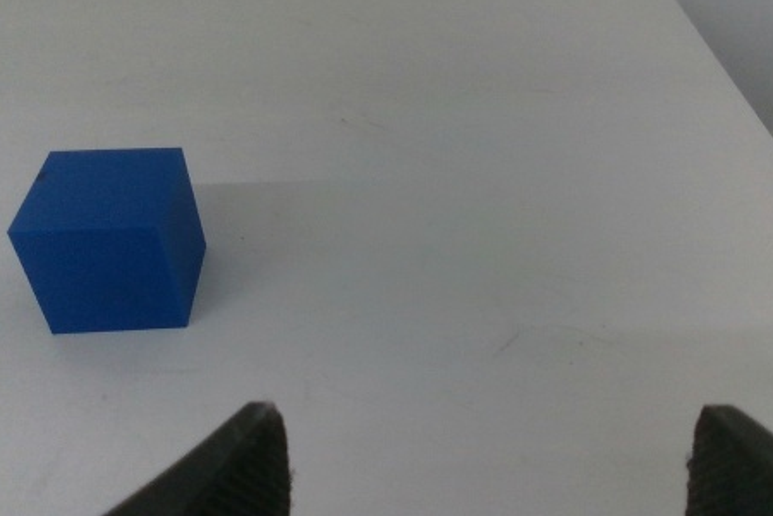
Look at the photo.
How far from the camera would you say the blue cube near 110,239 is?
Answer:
27.4 cm.
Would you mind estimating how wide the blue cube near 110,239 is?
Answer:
About 7.3 cm across.
